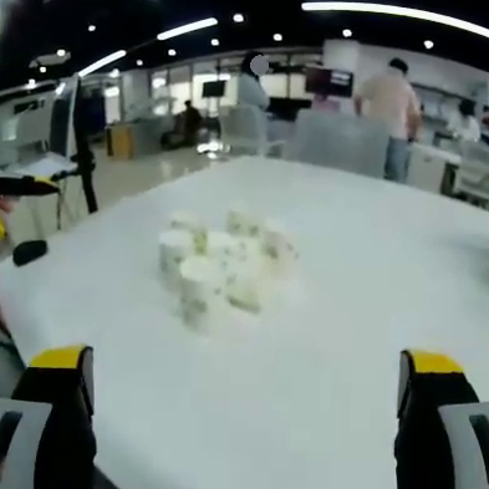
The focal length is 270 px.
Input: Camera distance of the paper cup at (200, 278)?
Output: 29.9 cm
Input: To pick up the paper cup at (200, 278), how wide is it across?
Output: 5.0 cm
